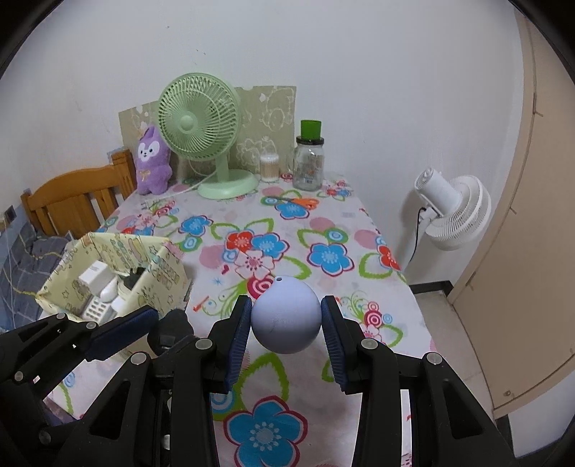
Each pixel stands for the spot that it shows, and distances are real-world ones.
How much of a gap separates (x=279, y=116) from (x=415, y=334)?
63.4cm

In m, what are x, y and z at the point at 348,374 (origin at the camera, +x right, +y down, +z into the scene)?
(0.022, 0.045, 0.067)

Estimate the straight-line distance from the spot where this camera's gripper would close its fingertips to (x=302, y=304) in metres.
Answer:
0.018

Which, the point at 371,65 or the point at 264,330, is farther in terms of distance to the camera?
the point at 371,65

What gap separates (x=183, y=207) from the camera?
512mm

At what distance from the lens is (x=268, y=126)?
59.5 cm

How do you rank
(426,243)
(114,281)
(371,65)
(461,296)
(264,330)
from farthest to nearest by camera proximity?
(461,296) → (426,243) → (371,65) → (114,281) → (264,330)

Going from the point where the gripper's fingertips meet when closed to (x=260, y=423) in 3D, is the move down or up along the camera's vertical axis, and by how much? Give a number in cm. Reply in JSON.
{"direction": "down", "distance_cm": 14.8}

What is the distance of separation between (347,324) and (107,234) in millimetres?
354

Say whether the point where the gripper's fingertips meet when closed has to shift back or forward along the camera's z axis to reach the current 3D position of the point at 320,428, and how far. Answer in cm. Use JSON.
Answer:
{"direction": "forward", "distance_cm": 4.1}

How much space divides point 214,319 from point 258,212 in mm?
280

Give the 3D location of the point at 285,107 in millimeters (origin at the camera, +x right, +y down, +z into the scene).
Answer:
(0, -408, 558)

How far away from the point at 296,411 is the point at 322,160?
53.6 centimetres

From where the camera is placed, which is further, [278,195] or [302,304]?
[278,195]

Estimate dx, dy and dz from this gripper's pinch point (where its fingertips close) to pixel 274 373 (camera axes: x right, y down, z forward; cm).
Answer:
(-1.4, 10.9, 9.4)

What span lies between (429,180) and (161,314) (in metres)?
0.718

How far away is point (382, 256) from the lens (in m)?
0.380

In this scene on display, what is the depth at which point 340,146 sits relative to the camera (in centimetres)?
63.8

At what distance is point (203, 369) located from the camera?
6.7cm

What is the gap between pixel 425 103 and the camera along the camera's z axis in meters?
0.517

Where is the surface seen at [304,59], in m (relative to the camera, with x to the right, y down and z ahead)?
(0.053, -0.528, 0.459)

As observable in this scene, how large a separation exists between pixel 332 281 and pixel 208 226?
27.1 centimetres

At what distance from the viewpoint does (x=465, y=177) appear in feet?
1.798

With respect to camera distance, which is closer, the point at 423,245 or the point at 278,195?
the point at 278,195

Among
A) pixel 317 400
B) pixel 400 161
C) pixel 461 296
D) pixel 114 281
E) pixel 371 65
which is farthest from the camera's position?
pixel 461 296

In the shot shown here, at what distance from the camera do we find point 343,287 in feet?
1.063

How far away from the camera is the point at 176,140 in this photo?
419mm
